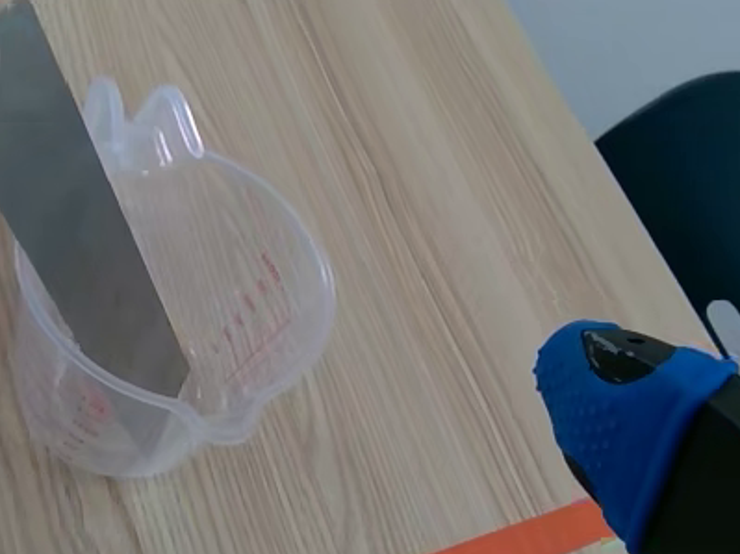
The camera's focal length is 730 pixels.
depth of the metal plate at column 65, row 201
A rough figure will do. Estimated at 20cm.
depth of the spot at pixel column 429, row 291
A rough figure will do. Estimated at 38cm.
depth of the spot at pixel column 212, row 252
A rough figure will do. Estimated at 26cm.
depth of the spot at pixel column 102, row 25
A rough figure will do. Estimated at 37cm.
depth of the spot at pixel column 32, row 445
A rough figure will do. Estimated at 24cm.
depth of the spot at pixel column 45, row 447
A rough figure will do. Estimated at 24cm.
